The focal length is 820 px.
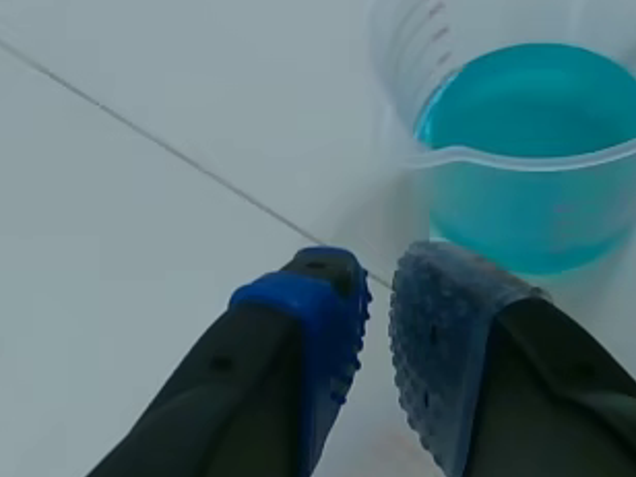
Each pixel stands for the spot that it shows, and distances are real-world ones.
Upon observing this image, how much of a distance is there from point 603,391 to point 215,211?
8.72 inches

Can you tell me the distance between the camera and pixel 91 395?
0.292 meters

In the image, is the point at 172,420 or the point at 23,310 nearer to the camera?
the point at 172,420

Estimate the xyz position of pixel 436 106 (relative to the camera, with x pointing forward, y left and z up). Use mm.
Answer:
(271, -39, 44)

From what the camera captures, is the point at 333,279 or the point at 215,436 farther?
the point at 333,279

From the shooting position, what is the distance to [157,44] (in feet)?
1.162

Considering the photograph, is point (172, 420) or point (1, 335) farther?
point (1, 335)

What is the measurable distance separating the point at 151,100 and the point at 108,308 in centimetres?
9.3

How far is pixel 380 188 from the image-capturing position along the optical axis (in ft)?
0.983

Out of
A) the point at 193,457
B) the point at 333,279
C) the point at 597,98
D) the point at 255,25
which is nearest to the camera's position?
the point at 193,457

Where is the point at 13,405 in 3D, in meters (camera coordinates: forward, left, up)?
(0.297, 0.113, -0.062)

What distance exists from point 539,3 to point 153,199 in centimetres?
16.0

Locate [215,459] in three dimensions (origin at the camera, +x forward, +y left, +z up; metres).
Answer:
(0.095, 0.012, -0.026)

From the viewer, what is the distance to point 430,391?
15.1 cm

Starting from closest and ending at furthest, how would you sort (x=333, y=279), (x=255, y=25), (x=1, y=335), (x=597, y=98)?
(x=333, y=279), (x=597, y=98), (x=1, y=335), (x=255, y=25)

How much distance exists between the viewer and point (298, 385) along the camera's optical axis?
0.426 feet

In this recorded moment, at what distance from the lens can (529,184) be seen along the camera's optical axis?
0.710 ft

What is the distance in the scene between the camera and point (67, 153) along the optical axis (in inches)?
13.44

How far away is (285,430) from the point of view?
0.416 ft

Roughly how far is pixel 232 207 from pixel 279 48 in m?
0.074

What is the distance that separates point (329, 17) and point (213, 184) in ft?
0.283

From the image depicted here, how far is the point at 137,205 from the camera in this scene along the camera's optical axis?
322 millimetres

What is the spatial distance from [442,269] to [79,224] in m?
0.213
